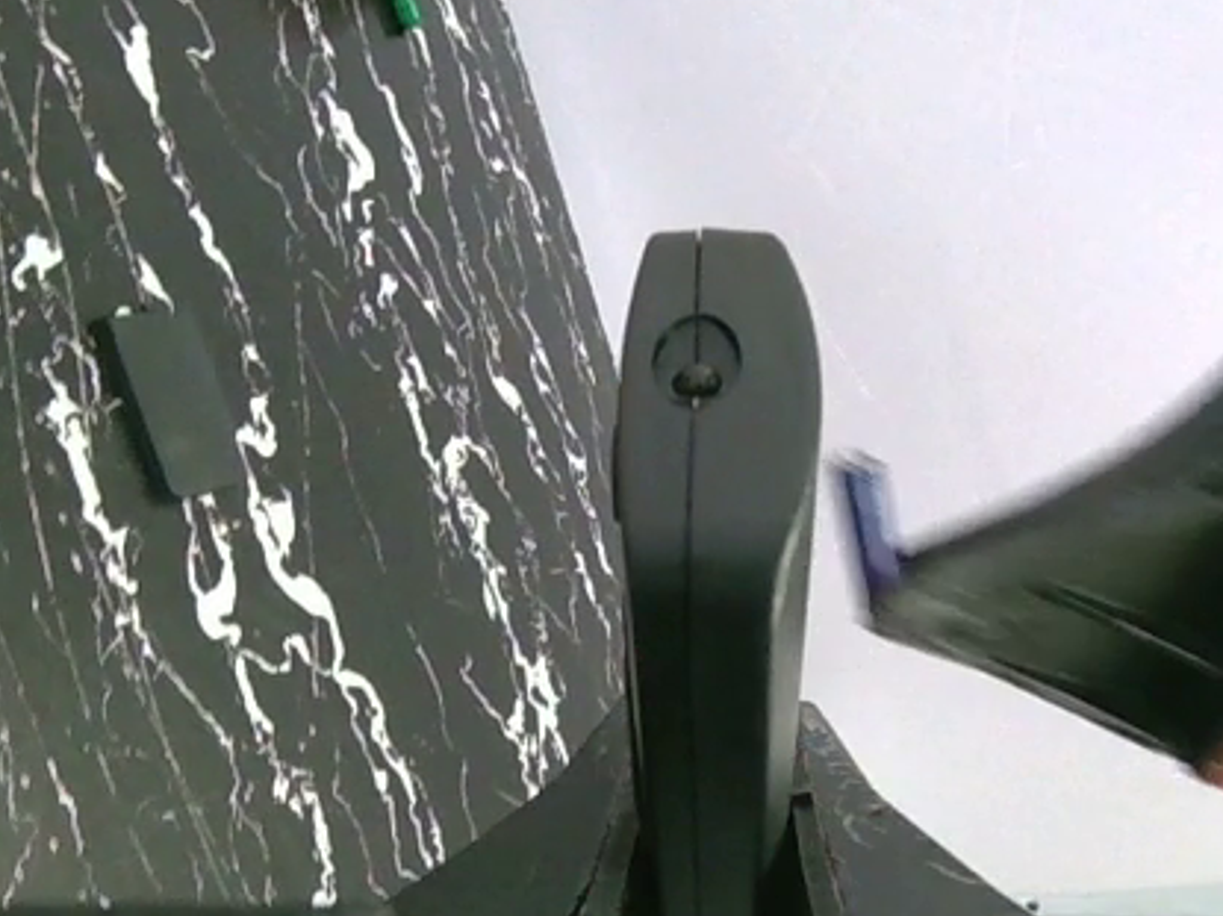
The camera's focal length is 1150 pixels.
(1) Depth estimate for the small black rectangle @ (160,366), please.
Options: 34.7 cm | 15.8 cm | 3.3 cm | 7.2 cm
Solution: 34.7 cm
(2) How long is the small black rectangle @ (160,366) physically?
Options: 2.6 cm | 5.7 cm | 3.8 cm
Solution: 5.7 cm
